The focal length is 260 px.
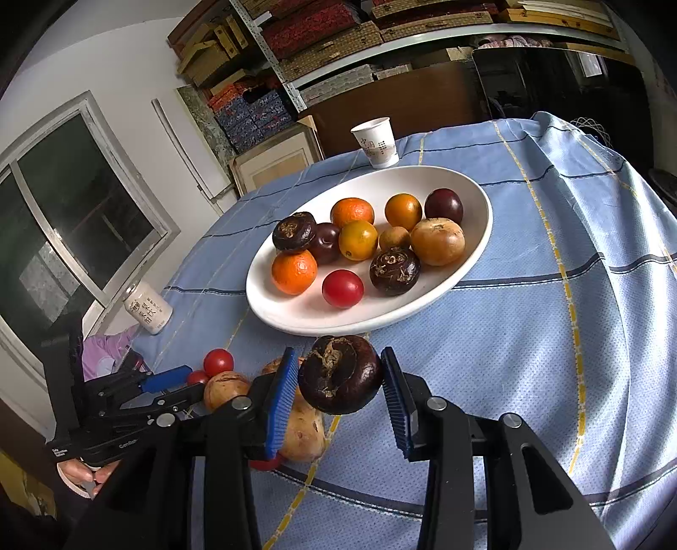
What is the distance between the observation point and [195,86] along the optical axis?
1135mm

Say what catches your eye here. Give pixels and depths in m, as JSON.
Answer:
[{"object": "dark round fruit", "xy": [339, 374], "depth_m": 0.110}]

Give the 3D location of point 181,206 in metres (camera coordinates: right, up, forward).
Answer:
(-0.931, 0.479, 1.263)

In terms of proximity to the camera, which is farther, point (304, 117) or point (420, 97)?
point (304, 117)

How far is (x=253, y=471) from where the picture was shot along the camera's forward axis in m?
0.149

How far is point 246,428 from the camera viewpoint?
0.226 ft

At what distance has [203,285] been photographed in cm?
40.9

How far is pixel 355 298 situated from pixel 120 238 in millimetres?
1504

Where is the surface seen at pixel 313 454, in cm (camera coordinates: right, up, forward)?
(-1.6, -9.6, 12.9)

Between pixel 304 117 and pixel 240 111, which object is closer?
pixel 304 117

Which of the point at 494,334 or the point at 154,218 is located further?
the point at 154,218

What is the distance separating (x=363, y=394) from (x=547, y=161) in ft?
1.145

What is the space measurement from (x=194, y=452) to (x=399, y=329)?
16.0 cm

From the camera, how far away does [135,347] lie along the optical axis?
0.378 metres

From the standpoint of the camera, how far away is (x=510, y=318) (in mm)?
152

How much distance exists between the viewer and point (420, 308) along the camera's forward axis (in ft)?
0.510

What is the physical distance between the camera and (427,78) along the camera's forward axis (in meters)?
0.835

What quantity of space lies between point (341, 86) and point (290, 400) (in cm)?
141.3
